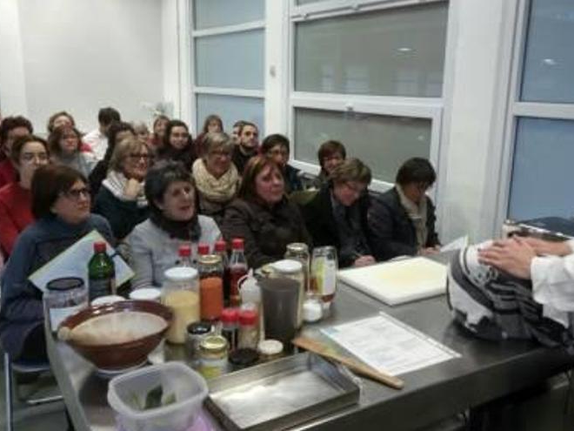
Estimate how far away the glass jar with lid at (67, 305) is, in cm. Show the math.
Edge pixels: (55, 278), (55, 332)
Actual size ~ 13.2 cm
Apparent size = 332 - 278 = 54 px
Focal length ~ 520 px
Distance from the camera = focal length * actual size / apparent size = 520 * 13.2 / 54 = 127.1 cm
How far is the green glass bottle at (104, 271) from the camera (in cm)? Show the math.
Edge pixels: (100, 241), (102, 296)
Actual size ~ 15.3 cm
Apparent size = sqrt((102 - 100)**2 + (296 - 241)**2) = 55 px
Distance from the camera = focal length * actual size / apparent size = 520 * 15.3 / 55 = 144.7 cm
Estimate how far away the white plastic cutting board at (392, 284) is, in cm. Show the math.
Edge pixels: (348, 285), (447, 266)
Actual size ~ 32.4 cm
Apparent size = sqrt((447 - 348)**2 + (285 - 266)**2) = 101 px
Distance from the camera = focal length * actual size / apparent size = 520 * 32.4 / 101 = 166.8 cm
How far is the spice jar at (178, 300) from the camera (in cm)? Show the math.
Edge pixels: (181, 266), (180, 343)
Actual size ~ 18.1 cm
Apparent size = sqrt((181 - 180)**2 + (343 - 266)**2) = 77 px
Distance from the camera = focal length * actual size / apparent size = 520 * 18.1 / 77 = 122.2 cm
